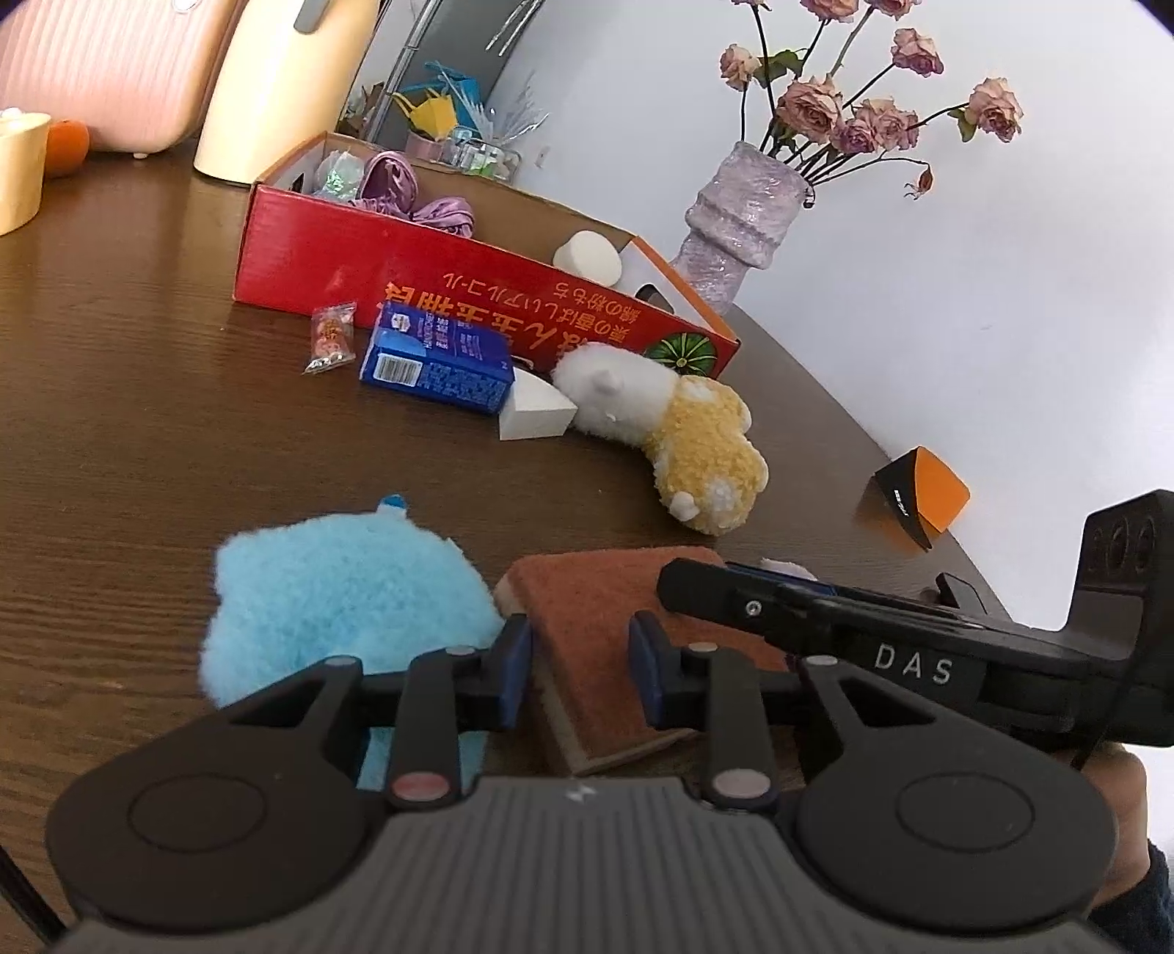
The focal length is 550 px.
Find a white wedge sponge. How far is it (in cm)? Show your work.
Position in the image: (533, 419)
Edge pixels: (529, 439), (547, 383)
Size in the image = √((547 - 529)² + (439 - 383)²) = 59 px
True size ≈ 3.2 cm
Depth = focal length × true size / size in the image = 550 × 3.2 / 59 = 29.8 cm
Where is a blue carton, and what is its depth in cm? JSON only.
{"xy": [437, 360], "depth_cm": 25.1}
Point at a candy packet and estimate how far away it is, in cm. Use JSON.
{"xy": [331, 342], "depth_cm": 24.3}
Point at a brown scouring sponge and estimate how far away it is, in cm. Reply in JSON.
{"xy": [610, 624], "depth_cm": 15.9}
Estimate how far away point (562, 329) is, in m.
0.320
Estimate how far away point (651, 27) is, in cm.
123.7
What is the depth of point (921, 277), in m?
0.628
